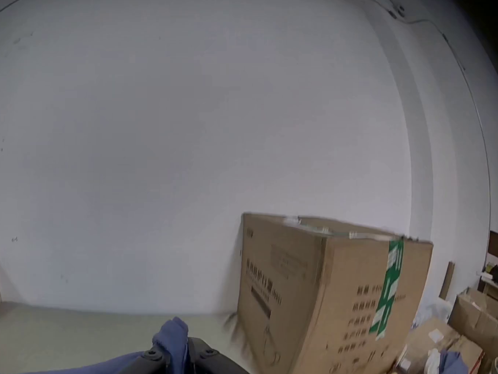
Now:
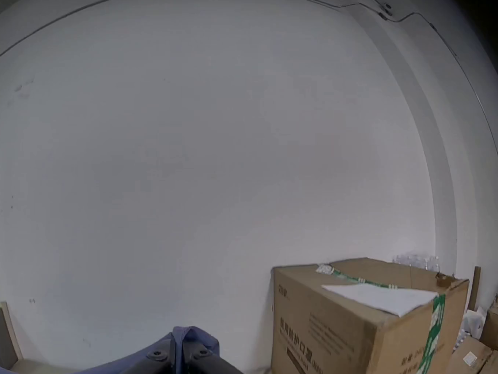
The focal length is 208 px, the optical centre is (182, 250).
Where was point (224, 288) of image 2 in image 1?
[197, 230]
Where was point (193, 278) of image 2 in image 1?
[169, 218]
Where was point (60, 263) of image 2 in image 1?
[46, 200]
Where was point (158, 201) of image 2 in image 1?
[144, 146]
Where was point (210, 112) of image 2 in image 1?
[201, 73]
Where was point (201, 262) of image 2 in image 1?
[178, 204]
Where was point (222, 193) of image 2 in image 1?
[203, 144]
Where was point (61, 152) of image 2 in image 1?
[57, 97]
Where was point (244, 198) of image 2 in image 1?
[223, 150]
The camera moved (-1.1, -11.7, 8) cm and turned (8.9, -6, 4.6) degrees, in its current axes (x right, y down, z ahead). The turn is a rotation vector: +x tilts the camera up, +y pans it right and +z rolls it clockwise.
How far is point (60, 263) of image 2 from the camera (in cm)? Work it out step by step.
Same point in image 1: (46, 200)
Lens distortion: too large to triangulate
Estimated depth ≈ 89.6 cm
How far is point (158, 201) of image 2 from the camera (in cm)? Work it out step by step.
Same point in image 1: (144, 146)
Lens distortion: too large to triangulate
Estimated depth ≈ 84.5 cm
